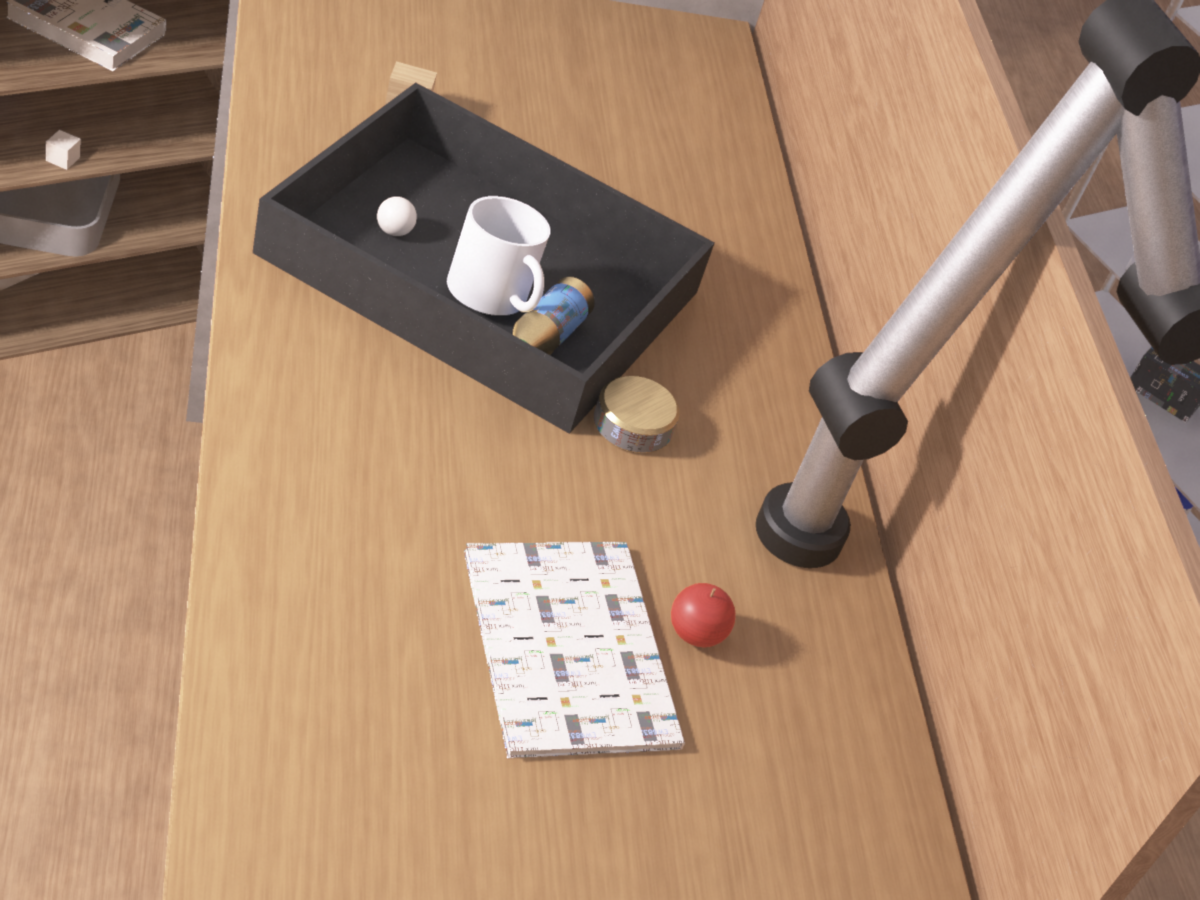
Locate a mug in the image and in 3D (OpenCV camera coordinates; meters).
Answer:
(496, 262), at (-0.108, -0.195, 1.922)

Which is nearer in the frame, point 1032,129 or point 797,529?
point 797,529

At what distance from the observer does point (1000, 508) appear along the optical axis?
1.653m

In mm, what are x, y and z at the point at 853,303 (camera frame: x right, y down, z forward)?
(284, -164, 2068)

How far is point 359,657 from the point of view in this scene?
64.36 inches

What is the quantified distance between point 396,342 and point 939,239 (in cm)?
56.7

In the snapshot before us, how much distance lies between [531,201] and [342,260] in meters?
0.304

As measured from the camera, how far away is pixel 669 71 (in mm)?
2408

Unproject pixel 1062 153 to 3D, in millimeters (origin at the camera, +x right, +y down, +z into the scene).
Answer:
(385, -247, 1536)

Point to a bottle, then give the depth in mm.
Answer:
(556, 315), 1939 mm

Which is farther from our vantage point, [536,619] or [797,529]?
[797,529]

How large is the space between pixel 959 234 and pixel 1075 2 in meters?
3.355

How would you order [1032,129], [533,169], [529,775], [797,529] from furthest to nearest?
1. [1032,129]
2. [533,169]
3. [797,529]
4. [529,775]

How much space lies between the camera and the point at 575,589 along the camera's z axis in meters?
1.734

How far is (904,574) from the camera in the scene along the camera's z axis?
1.851 m

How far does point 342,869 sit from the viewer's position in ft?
4.869

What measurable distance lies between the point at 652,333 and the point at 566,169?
0.747ft

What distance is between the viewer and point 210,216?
270.1 centimetres

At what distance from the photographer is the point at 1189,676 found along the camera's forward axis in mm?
1325
